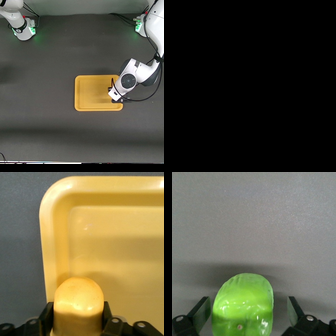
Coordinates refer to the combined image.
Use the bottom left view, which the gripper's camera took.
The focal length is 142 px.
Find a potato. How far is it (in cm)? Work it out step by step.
Position in the image: (78, 296)
Opposite edges: (53, 311), (102, 314)
Size in pixels = sqrt((102 - 53)**2 + (314 - 311)**2) = 49 px
Physical size ~ 4.7 cm
Depth = focal length * physical size / size in pixels = 142 * 4.7 / 49 = 13.6 cm
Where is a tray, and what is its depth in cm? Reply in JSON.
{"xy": [133, 245], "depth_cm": 17.4}
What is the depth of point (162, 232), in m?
0.17
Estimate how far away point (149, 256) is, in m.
0.18
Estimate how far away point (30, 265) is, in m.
0.19
